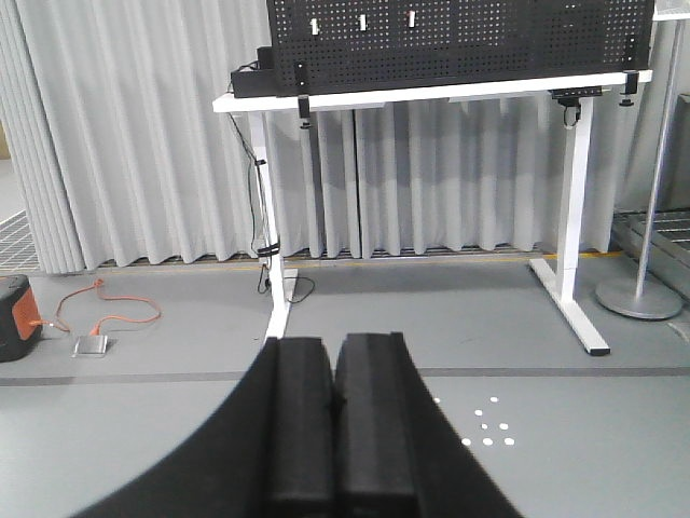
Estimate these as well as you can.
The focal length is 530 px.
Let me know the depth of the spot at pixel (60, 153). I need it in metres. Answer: 2.28
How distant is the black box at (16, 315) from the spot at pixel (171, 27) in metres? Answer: 1.20
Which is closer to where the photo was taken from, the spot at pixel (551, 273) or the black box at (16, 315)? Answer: black box at (16, 315)
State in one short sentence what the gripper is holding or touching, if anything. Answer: The gripper isn't visibly holding or touching any object.
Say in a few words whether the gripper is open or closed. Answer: Closed or nearly closed
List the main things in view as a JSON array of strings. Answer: ["white table", "black pegboard", "pale pleated curtain", "orange cable", "black and orange device", "small metallic box on the floor", "black box on the table", "black cables", "metal pole with round base", "grey floor", "dark gripper fingers"]
